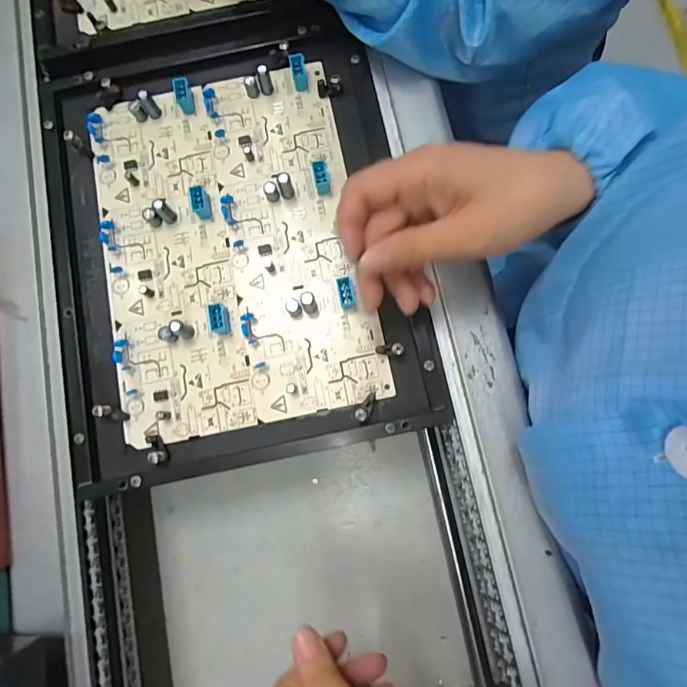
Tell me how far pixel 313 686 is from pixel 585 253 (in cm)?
27.3

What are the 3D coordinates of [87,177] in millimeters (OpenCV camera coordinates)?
(-196, -128, 345)

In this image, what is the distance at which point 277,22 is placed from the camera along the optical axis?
0.352 metres

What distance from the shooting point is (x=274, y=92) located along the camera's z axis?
35.1 cm

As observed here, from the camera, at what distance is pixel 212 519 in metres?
0.396

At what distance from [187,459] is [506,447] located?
0.212 meters

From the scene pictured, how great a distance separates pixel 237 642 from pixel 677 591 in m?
0.358

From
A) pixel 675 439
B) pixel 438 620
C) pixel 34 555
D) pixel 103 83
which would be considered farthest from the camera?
pixel 438 620

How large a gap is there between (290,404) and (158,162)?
0.212 metres

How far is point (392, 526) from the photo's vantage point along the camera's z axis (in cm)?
39.4

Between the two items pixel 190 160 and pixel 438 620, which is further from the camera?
pixel 438 620

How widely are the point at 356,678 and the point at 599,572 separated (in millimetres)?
159

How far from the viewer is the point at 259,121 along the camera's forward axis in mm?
348

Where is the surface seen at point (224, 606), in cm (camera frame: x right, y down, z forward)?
(-10.5, 23.1, 39.3)

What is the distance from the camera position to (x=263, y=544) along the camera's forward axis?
15.59 inches

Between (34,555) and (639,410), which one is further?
(34,555)

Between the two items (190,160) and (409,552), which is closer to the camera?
(190,160)

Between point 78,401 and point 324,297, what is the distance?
0.183 metres

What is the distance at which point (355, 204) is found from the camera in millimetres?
247

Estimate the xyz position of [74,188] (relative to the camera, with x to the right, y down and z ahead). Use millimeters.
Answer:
(-204, -117, 340)

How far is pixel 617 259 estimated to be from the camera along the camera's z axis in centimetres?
22.6

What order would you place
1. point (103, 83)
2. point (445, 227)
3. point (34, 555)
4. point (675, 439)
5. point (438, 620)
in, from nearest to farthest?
1. point (675, 439)
2. point (445, 227)
3. point (34, 555)
4. point (103, 83)
5. point (438, 620)

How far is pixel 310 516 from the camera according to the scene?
0.400m
